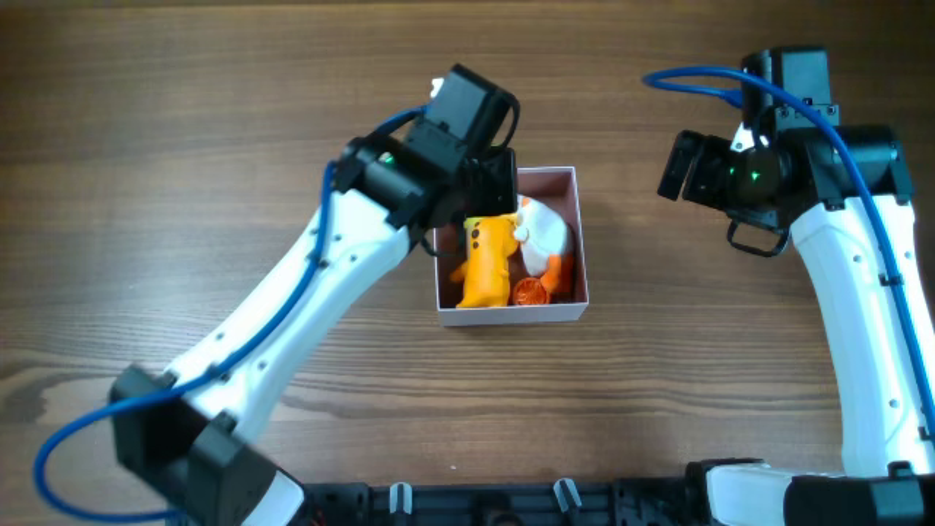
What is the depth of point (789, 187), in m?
0.471
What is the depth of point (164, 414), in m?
0.462
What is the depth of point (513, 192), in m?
0.639
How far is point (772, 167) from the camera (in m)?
0.477
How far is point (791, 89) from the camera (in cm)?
51.0
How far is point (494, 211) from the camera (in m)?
0.647
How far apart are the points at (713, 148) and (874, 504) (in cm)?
35.5
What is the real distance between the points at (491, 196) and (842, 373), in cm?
33.3
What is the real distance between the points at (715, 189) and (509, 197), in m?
0.197
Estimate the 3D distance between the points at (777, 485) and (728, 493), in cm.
11.2
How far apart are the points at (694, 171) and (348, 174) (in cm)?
34.3
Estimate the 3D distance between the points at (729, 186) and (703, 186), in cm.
3.8
